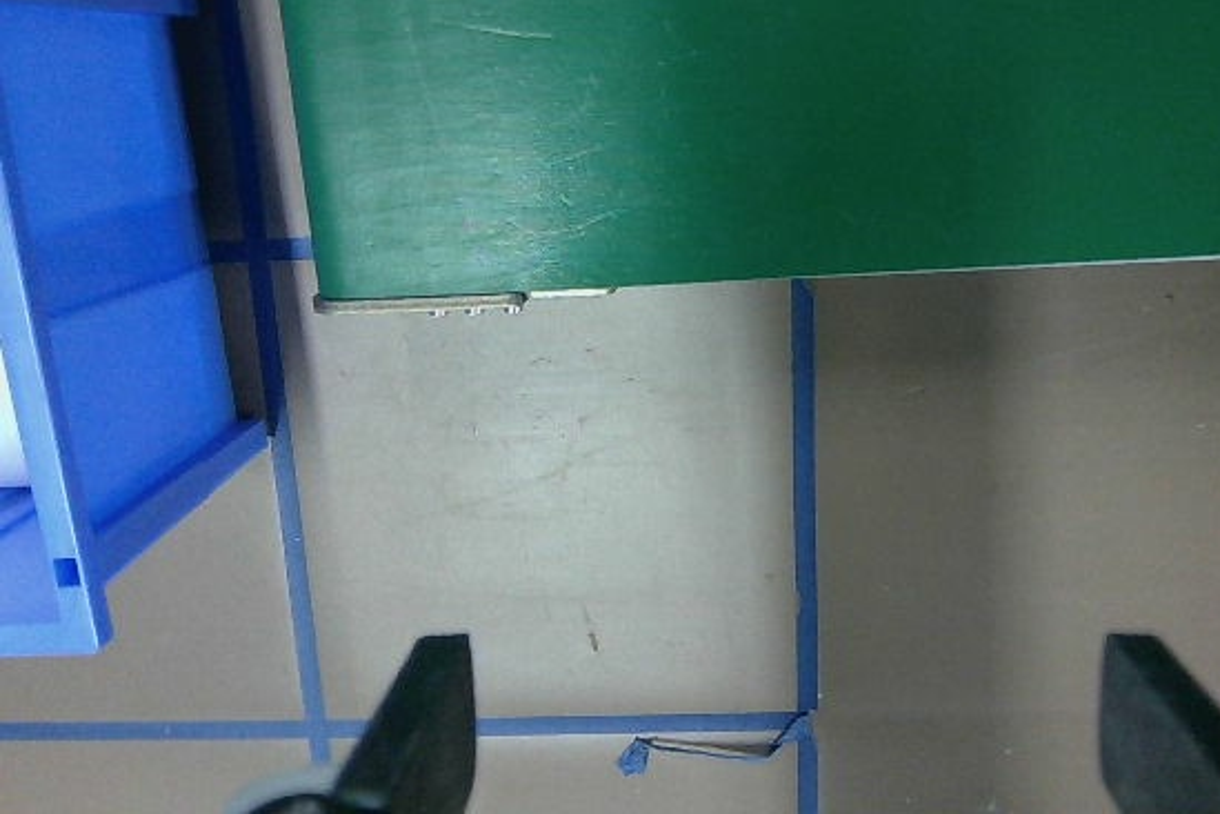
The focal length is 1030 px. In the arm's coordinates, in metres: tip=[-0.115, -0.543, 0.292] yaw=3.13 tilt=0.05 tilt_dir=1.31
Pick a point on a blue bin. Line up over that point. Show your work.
Blue bin: pixel (121, 430)
Where the gripper would land: (758, 305)
Gap right in the picture ≈ -0.236 m
Gap up in the picture ≈ -0.026 m
Picture right, in the arm's axes = (cos(yaw), sin(yaw)) = (cos(3.13), sin(3.13)) = (-1.000, 0.012)
Picture up, in the arm's axes = (-sin(yaw), cos(yaw)) = (-0.012, -1.000)
Move = gap right * picture right + gap up * picture up = -0.236 * (-1.000, 0.012) + (-0.026) * (-0.012, -1.000) = (0.236, 0.023) m
New position = tip + move = (-0.115, -0.543) + (0.236, 0.023) = (0.121, -0.520) m
Length of the move = sqrt(0.236^2 + 0.023^2) = 0.237 m
Already lined up (within 0.02 m)? 0.237 >= 0.02, so no
